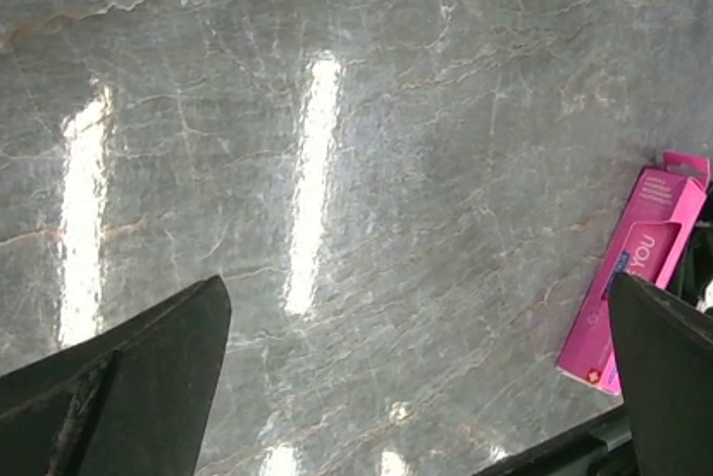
1. what's the forward distance to the pink box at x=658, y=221 from the fingertips along the gripper's pointing direction
The along-axis distance from the fingertips to the pink box works out to 21.3 centimeters.
2. How far is the pink box laterally from where the fingertips are?
Measured sideways from the fingers, the position of the pink box is 16.6 centimeters to the right.
